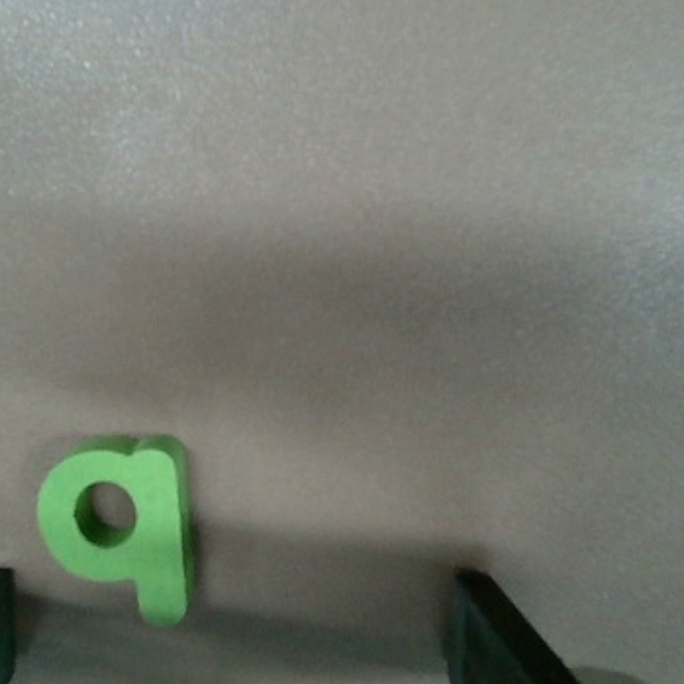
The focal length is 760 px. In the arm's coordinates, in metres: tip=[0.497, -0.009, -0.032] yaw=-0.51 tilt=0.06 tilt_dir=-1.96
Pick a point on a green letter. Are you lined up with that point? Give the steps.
Green letter: pixel (149, 551)
Spot straight below the gripper: (232, 601)
Gap right in the image ≈ -0.010 m
Gap up in the image ≈ 0.029 m
Image right, in the arm's axes = (cos(yaw), sin(yaw)) = (cos(-0.51), sin(-0.51)) = (0.873, -0.488)
Image up, in the arm's axes = (-sin(yaw), cos(yaw)) = (0.488, 0.873)
Move = gap right × image right + gap up × image up = -0.010 × (0.873, -0.488) + 0.029 × (0.488, 0.873) = (0.005, 0.030) m
Target = tip + move = (0.497, -0.009) + (0.005, 0.030) = (0.502, 0.021) m
Distance to move = √(0.005² + 0.030²) = 0.030 m
Lined up (within 0.02 m)? 0.030 ≥ 0.02, so no
